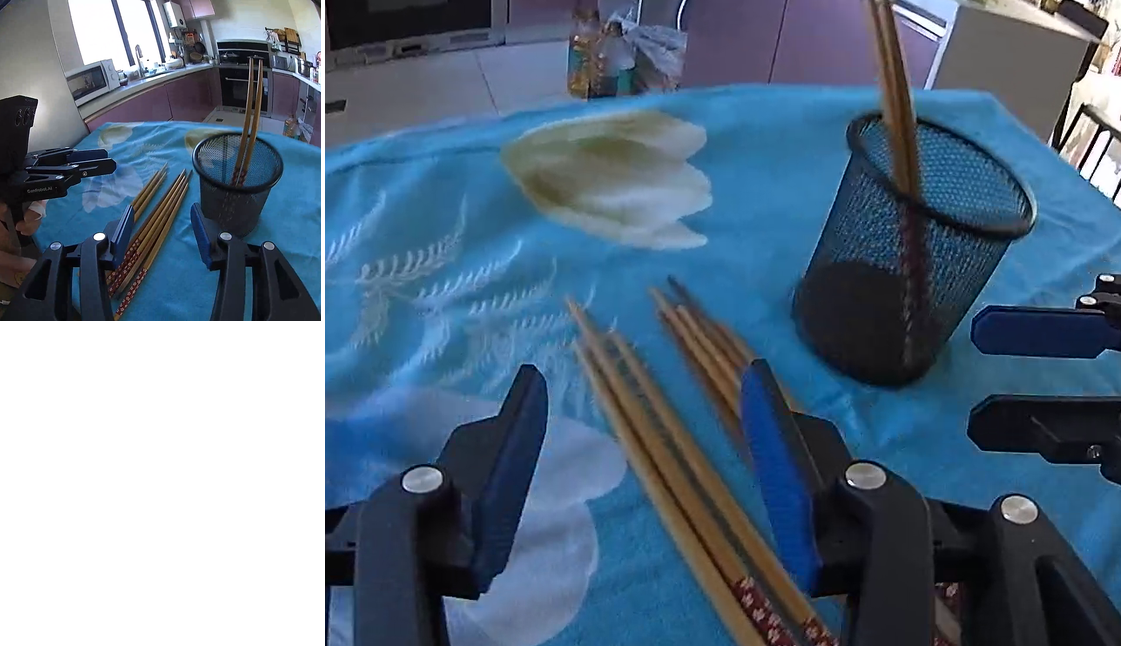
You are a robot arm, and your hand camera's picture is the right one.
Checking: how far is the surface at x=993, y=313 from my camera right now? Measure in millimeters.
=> 180mm
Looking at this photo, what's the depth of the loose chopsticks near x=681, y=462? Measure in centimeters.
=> 20.7cm
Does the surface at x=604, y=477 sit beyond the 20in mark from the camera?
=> Nope
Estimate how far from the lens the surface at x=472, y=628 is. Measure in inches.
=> 5.7in
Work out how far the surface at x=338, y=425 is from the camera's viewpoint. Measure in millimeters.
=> 172mm
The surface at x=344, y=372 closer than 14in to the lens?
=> Yep
